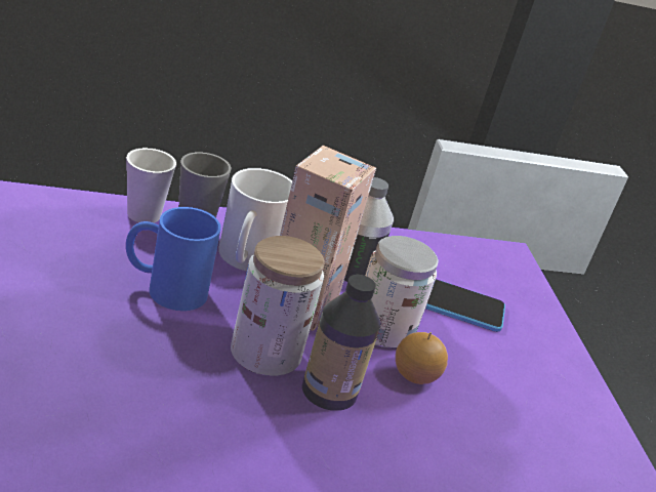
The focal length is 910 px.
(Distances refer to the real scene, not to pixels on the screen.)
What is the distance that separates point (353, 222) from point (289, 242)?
0.345ft

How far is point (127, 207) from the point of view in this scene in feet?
4.110

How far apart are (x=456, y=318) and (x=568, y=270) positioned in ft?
5.495

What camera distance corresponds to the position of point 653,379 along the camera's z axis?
2.435 meters

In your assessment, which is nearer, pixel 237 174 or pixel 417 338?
pixel 417 338

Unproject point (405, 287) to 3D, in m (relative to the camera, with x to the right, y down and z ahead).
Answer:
(0.092, 0.049, 1.085)

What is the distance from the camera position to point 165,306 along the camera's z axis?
1109 mm

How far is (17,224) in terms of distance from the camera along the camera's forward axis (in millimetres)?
1183

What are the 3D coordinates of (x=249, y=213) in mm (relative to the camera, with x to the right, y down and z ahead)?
(-99, -41, 1152)

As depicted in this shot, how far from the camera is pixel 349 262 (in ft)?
3.945

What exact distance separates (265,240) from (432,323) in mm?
303

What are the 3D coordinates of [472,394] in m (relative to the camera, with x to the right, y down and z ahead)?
(0.174, 0.179, 1.103)

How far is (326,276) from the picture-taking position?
1091 mm

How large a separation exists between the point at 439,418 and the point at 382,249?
0.210 meters

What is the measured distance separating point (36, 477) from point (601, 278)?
2.275 meters

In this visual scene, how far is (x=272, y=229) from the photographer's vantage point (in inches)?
46.54

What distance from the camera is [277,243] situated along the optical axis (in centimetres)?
101.4

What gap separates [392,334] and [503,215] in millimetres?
1600

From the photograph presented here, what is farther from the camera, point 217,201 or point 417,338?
point 217,201

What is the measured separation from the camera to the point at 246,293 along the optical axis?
3.306ft
